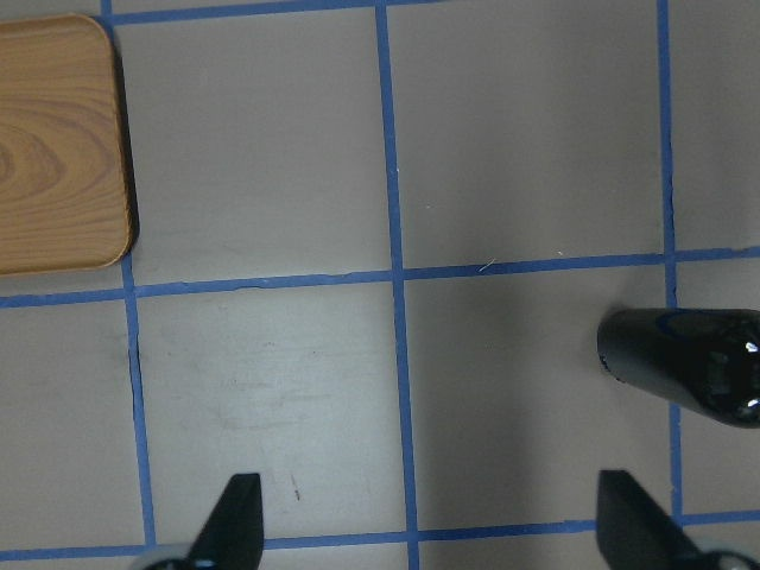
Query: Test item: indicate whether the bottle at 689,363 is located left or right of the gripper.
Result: Right.
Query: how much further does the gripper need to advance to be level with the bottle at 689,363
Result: ~185 millimetres.
